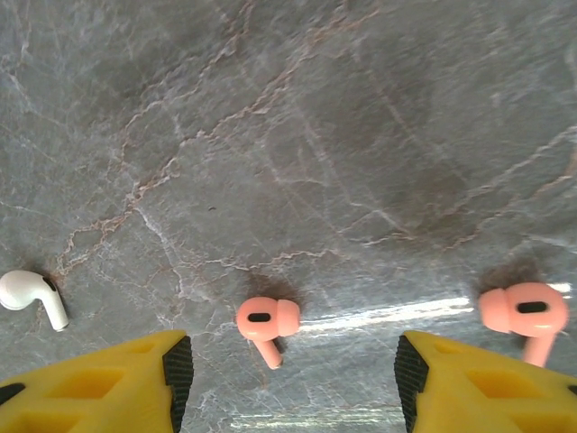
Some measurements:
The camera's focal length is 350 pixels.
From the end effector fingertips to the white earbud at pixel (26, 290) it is 0.123 m.
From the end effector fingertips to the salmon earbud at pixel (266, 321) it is 0.028 m.
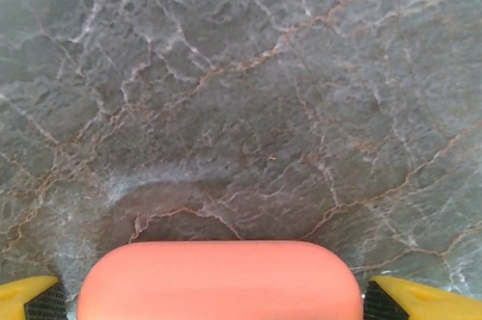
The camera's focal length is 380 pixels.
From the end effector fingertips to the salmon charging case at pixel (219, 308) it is 0.024 m.
